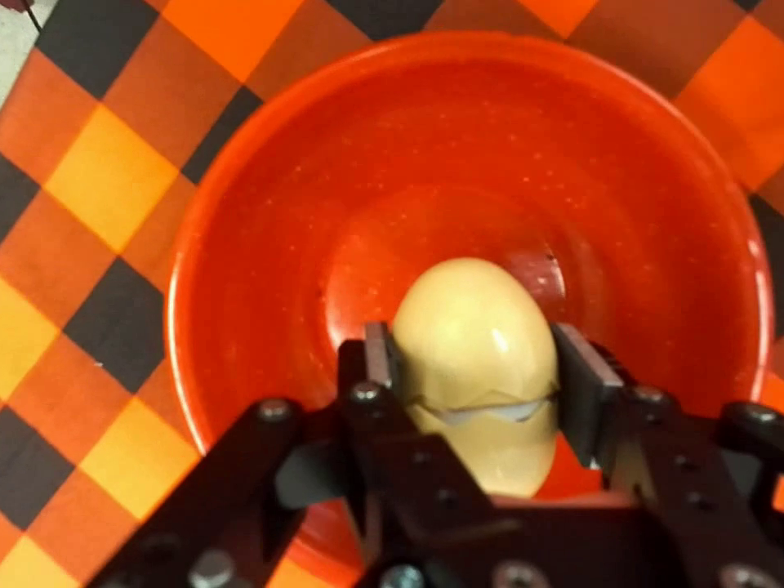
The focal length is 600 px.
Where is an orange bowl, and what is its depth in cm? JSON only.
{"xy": [469, 144], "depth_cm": 19.3}
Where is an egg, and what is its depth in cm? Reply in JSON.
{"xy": [472, 329], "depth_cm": 14.9}
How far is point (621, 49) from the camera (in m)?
0.198
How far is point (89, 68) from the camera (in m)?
0.224
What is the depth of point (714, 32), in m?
0.194
